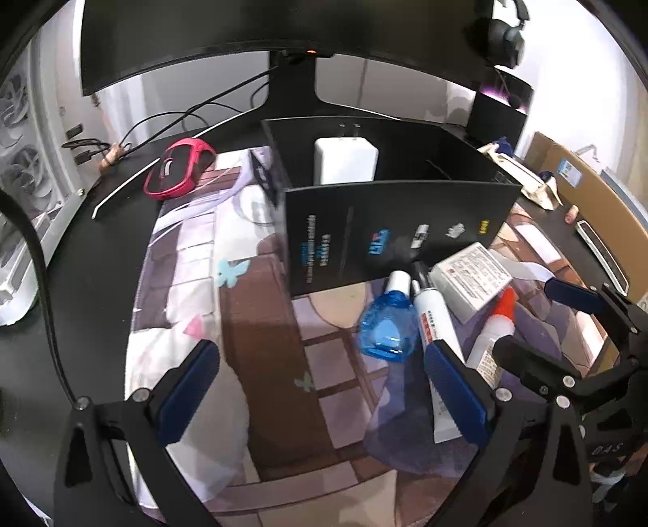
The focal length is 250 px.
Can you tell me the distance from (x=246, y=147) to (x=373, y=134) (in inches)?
7.42

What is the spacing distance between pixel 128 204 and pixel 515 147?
728 mm

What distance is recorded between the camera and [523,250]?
198mm

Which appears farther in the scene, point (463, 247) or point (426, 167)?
point (426, 167)

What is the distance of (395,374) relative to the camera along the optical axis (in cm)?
12.1

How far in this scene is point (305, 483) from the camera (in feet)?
0.269

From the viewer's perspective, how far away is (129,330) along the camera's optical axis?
124 mm

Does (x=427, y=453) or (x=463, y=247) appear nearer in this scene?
(x=427, y=453)

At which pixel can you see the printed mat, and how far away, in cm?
[275, 364], 12.2 cm

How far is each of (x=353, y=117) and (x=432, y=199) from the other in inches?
4.51

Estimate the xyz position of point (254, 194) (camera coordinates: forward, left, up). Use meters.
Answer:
(0.222, 0.064, 0.071)

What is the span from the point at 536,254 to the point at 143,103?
0.696m

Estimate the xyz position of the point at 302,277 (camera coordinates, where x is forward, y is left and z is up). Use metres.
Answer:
(0.138, 0.011, -0.004)

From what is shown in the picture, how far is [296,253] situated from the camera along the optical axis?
122mm

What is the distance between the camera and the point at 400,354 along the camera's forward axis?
123 mm

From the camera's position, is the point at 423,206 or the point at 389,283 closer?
the point at 423,206

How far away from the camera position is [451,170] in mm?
205

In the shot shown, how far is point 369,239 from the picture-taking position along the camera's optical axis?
130 mm
